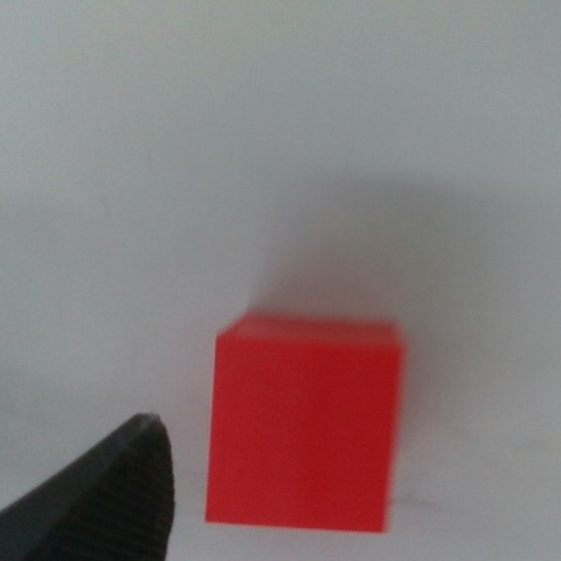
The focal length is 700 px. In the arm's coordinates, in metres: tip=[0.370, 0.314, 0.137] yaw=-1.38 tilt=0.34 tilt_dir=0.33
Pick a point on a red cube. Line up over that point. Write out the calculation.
Red cube: at (307, 381)
Spot straight below the gripper: (386, 409)
Gap right in the picture ≈ -0.019 m
Gap up in the picture ≈ 0.007 m
Picture right, in the arm's axes = (cos(yaw), sin(yaw)) = (cos(-1.38), sin(-1.38)) = (0.190, -0.982)
Picture up, in the arm's axes = (-sin(yaw), cos(yaw)) = (0.982, 0.190)
Move = gap right * picture right + gap up * picture up = -0.019 * (0.190, -0.982) + 0.007 * (0.982, 0.190) = (0.003, 0.020) m
Goal = tip + move = (0.370, 0.314) + (0.003, 0.020) = (0.373, 0.334) m
Distance to move = sqrt(0.003^2 + 0.020^2) = 0.02022 m
Lined up already (within 0.02 m)? 0.02022 >= 0.02, so no
